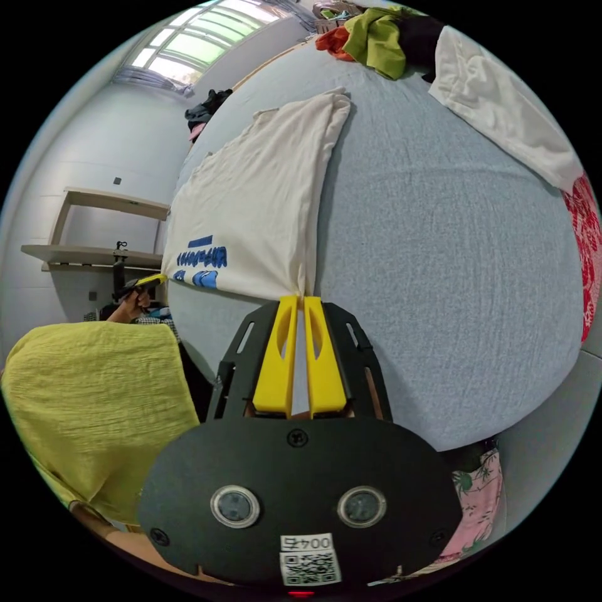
Operator: Pixel (x=224, y=187) — depth, in millimeters? Don't use digits.
Robot: two hundred seventy-three millimetres
Operator: Could you estimate how far pixel (x=327, y=275) is from the camera, in millimeters? Don't use digits.
Robot: one hundred sixty-seven millimetres
Operator: Given pixel (x=429, y=197) and pixel (x=227, y=160), return the one closer to the camera.
Robot: pixel (x=429, y=197)
Operator: Give the range difference of pixel (x=327, y=217) relative to pixel (x=265, y=367). I need it in millimeters. Don't use digits.
Robot: ninety-three millimetres
